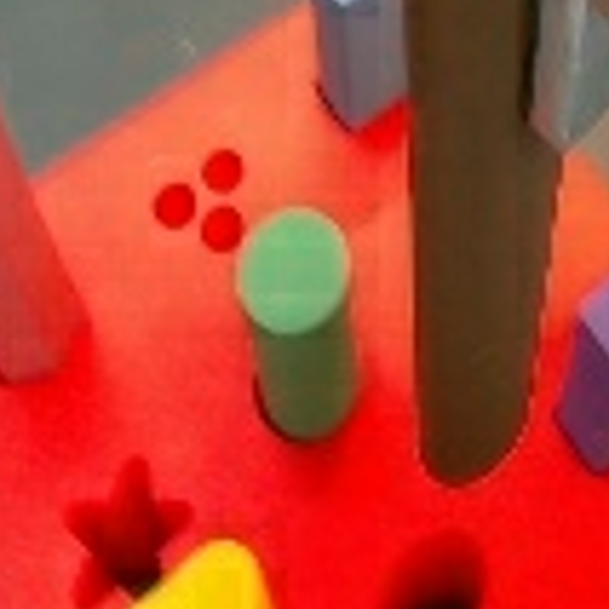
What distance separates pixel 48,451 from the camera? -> 30.6 centimetres
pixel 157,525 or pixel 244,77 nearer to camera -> pixel 157,525
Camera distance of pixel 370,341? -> 30.8 centimetres
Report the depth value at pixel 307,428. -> 29.0 centimetres
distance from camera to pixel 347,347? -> 27.5 centimetres
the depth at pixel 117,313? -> 32.4 centimetres
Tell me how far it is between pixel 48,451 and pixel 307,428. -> 8.3 centimetres
